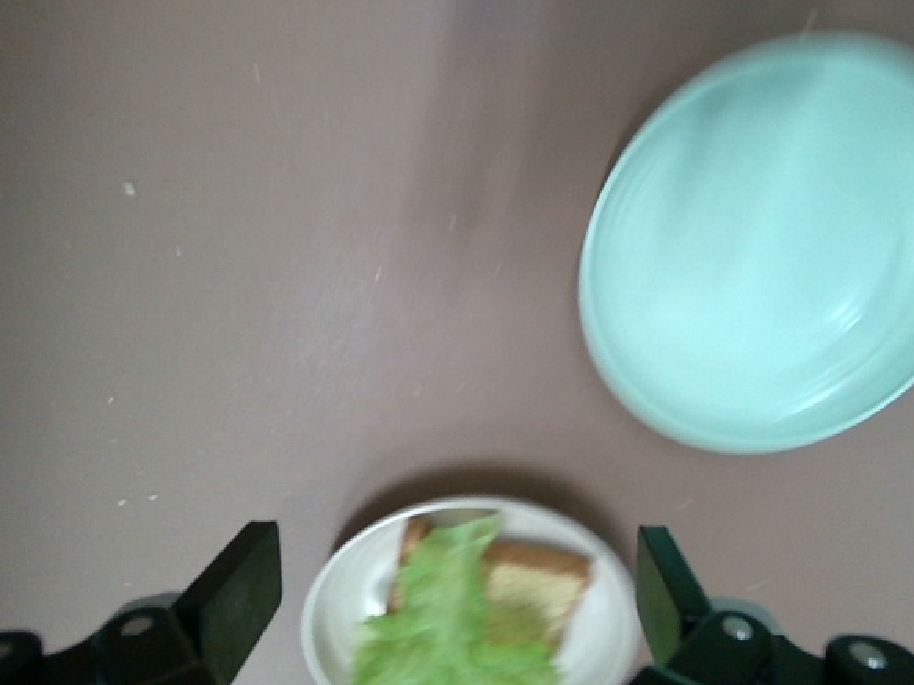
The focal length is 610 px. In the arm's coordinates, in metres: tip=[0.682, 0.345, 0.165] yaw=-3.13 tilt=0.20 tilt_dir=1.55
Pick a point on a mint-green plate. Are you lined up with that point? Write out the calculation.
Mint-green plate: pixel (789, 253)
Going straight down, the gripper lands at: (483, 328)
Error right in the picture ~ 0.158 m
Error up in the picture ~ 0.039 m
Picture right, in the arm's axes = (cos(yaw), sin(yaw)) = (cos(-3.13), sin(-3.13)) = (-1.000, -0.012)
Picture up, in the arm's axes = (-sin(yaw), cos(yaw)) = (0.012, -1.000)
Move = error right * picture right + error up * picture up = 0.158 * (-1.000, -0.012) + 0.039 * (0.012, -1.000) = (-0.158, -0.041) m
New position = tip + move = (0.682, 0.345) + (-0.158, -0.041) = (0.524, 0.304) m
Distance to move = sqrt((-0.158)**2 + (-0.041)**2) = 0.163 m
Lined up (within 0.02 m)? 0.163 >= 0.02, so no
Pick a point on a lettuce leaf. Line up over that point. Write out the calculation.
Lettuce leaf: pixel (433, 645)
Going straight down, the gripper lands at: (483, 328)
Error right in the picture ~ -0.032 m
Error up in the picture ~ -0.178 m
Picture right, in the arm's axes = (cos(yaw), sin(yaw)) = (cos(-3.13), sin(-3.13)) = (-1.000, -0.012)
Picture up, in the arm's axes = (-sin(yaw), cos(yaw)) = (0.012, -1.000)
Move = error right * picture right + error up * picture up = -0.032 * (-1.000, -0.012) + (-0.178) * (0.012, -1.000) = (0.030, 0.178) m
New position = tip + move = (0.682, 0.345) + (0.030, 0.178) = (0.712, 0.523) m
Distance to move = sqrt(0.030**2 + 0.178**2) = 0.181 m
Lined up to begin with (within 0.02 m)? 0.181 >= 0.02, so no
